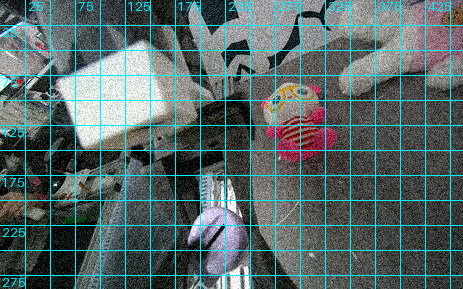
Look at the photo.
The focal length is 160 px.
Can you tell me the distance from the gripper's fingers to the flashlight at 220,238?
4 mm.
